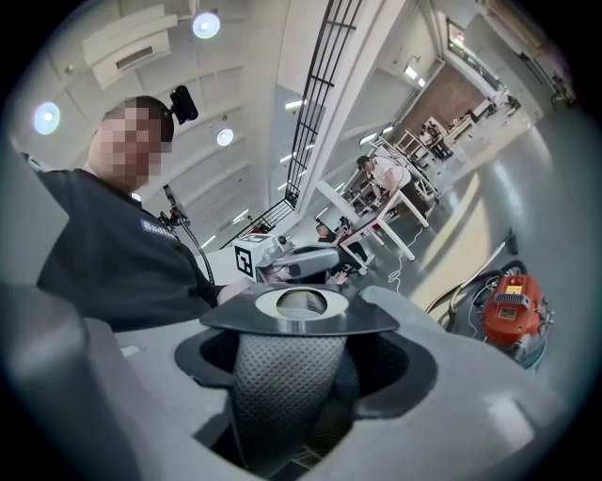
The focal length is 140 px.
Question: nearer the camera? the spot at (223, 233) or the spot at (229, 120)
Answer: the spot at (229, 120)

Question: Camera distance of the spot at (375, 261)?
Answer: 2.49 m

Question: Distance from the spot at (375, 261) to the spot at (234, 167)?
Answer: 6.38 m

Question: Report the point-to-point distance between the spot at (223, 233) and the spot at (229, 120).
Answer: 5.93 m

Question: The spot at (380, 127): how much farther than the spot at (370, 263)?
Answer: 1.50 m

Question: Work out how far the spot at (183, 240) is from the camera's viewpoint.
Answer: 5.81 m

